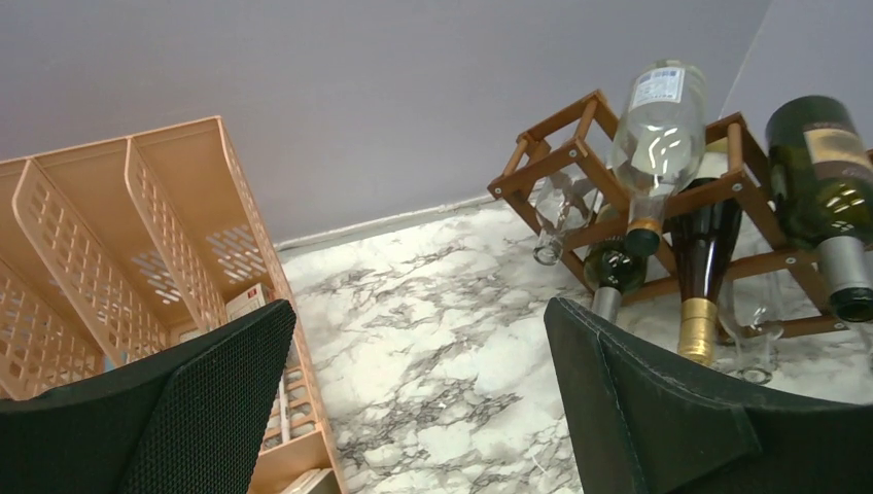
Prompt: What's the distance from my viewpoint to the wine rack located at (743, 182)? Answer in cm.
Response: 41.1 centimeters

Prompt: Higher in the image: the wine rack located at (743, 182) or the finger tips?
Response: the wine rack located at (743, 182)

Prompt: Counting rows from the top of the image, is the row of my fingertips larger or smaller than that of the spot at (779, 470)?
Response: smaller

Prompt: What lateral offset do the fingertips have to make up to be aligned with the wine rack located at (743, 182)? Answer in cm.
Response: right: 29.2 centimeters

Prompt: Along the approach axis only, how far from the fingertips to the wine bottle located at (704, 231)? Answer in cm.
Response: 23.4 centimeters

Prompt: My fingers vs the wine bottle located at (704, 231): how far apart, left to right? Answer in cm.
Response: right: 28.8 centimeters

